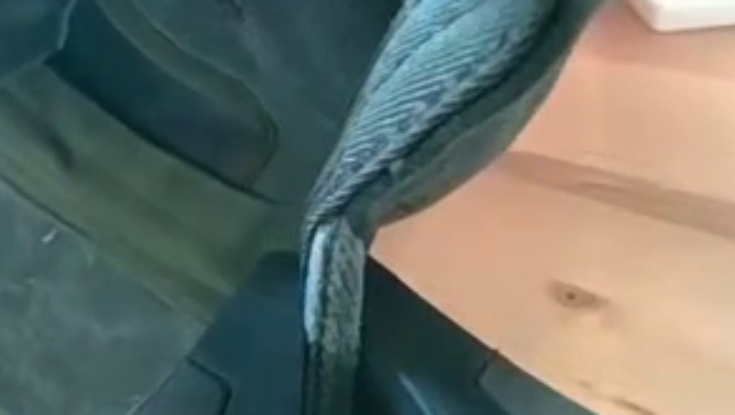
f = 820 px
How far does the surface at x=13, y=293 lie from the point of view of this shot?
14.7 cm
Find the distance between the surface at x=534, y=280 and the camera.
30.7 cm
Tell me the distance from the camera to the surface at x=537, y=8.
8.9 cm
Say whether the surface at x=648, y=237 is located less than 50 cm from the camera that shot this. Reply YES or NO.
YES
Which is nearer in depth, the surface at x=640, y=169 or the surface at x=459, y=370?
The surface at x=459, y=370
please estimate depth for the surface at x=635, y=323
28.9 cm
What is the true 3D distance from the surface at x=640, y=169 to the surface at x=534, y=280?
5.5 cm
